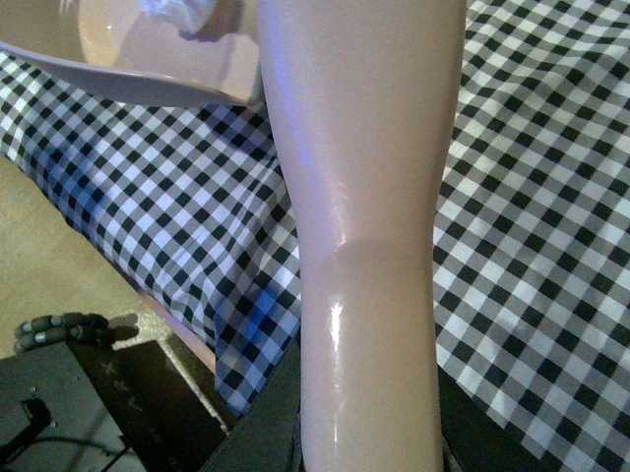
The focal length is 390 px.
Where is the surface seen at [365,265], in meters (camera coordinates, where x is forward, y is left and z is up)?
(0.066, -0.009, -0.004)

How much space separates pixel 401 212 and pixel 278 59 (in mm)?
39

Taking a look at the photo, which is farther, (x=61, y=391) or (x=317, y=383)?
(x=61, y=391)

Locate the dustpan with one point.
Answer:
(148, 49)

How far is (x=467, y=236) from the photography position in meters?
0.241

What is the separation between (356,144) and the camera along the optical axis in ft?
0.225

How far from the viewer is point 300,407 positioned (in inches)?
2.70

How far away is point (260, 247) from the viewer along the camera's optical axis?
0.834ft

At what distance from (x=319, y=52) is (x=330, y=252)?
0.121ft

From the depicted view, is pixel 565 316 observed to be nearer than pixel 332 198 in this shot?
No

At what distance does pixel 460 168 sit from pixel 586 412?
15.4 cm

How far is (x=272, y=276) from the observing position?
0.251m

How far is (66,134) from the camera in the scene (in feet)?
1.021

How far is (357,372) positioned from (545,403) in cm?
19.5

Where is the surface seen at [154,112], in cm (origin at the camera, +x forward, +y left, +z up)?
(31.1, 12.9, 10.2)

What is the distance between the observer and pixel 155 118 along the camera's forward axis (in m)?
0.310

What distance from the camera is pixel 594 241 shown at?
9.04 inches

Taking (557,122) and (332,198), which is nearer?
(332,198)
